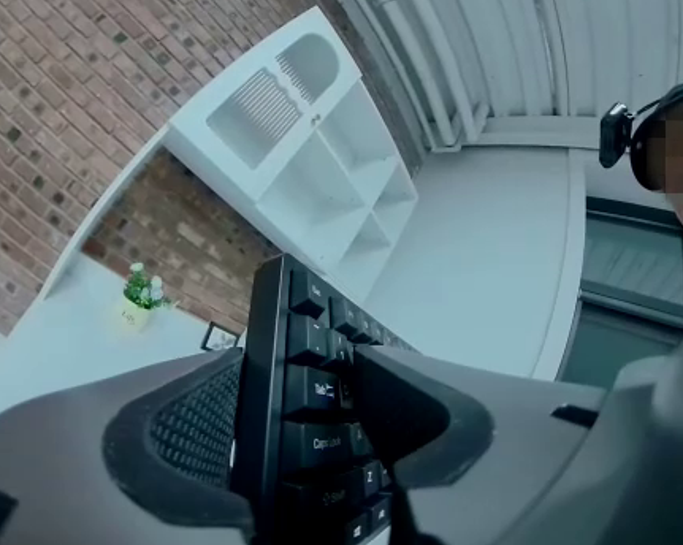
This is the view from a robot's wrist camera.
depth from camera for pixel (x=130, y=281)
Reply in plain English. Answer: Its depth is about 0.528 metres.
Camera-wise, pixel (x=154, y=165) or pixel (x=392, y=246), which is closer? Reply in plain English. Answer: Pixel (x=154, y=165) is nearer the lens.
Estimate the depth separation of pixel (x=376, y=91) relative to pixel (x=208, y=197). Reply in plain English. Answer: About 0.475 metres further away.
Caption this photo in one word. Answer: Keyboard
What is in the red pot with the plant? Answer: The pot holding the plant is not red; it is a pale whitish-yellow.
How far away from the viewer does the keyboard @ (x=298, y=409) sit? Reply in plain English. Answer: Maybe 0.099 metres.
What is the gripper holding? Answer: a black keyboard
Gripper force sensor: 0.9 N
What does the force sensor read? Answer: The gripper force sensor reads 0.9 N.
